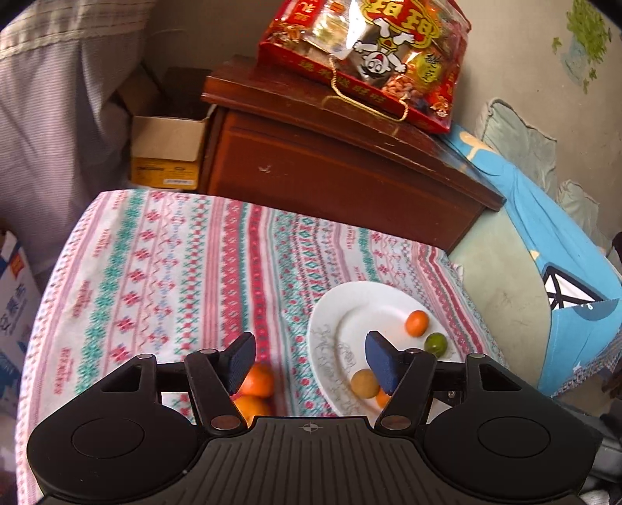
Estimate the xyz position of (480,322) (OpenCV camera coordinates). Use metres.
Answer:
(0.271, 0.087, 0.405)

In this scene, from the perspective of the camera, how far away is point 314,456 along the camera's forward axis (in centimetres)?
5.0

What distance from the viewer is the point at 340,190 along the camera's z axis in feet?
1.246

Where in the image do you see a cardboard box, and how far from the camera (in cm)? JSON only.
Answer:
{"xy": [167, 152], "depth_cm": 40.4}

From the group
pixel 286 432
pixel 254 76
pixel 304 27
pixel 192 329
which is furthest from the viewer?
pixel 304 27

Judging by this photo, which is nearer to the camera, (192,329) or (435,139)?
(192,329)

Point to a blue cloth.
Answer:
(564, 249)

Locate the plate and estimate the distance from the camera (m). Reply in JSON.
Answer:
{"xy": [350, 311], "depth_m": 0.319}

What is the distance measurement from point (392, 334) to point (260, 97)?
301 millimetres

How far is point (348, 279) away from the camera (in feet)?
1.193

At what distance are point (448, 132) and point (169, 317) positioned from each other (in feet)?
1.949

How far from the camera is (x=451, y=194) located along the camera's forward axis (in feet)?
1.343

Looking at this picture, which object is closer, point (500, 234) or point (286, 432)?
point (286, 432)

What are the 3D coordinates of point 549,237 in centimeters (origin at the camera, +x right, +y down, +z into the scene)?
(36.6, -4.8, 33.5)

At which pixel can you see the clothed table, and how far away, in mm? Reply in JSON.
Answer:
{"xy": [156, 264], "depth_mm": 266}

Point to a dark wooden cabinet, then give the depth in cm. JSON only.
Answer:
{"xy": [331, 171], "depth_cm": 35.6}

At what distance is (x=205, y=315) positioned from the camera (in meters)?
0.250

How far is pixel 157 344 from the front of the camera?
21.1 cm

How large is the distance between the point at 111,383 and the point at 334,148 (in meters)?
0.331

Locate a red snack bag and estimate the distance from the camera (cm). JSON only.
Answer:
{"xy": [369, 54], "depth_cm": 39.7}

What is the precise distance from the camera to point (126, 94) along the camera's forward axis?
351mm

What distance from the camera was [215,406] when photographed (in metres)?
0.066

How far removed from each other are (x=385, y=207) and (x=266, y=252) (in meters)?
0.192
